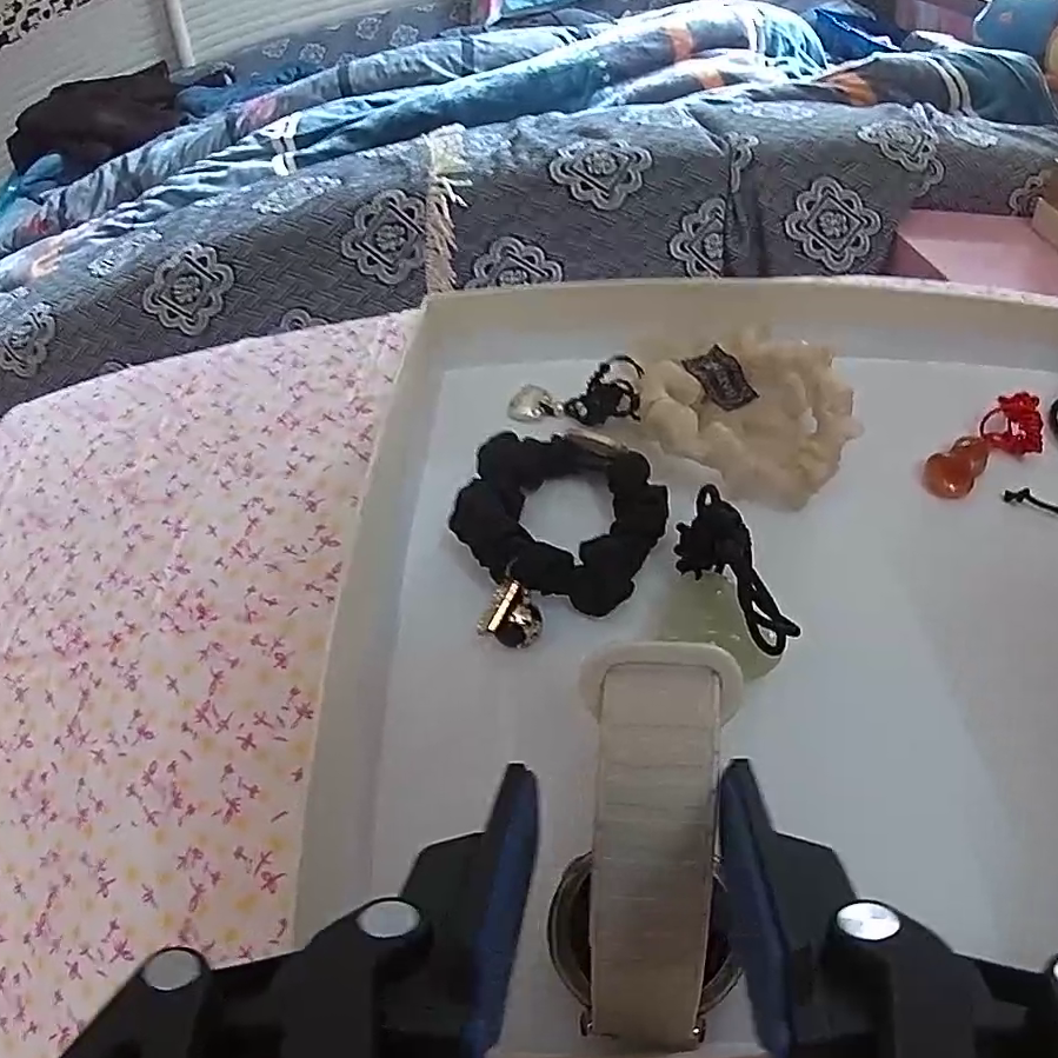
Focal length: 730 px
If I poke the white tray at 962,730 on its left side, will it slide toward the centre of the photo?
No.
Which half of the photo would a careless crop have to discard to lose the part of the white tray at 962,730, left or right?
Right.
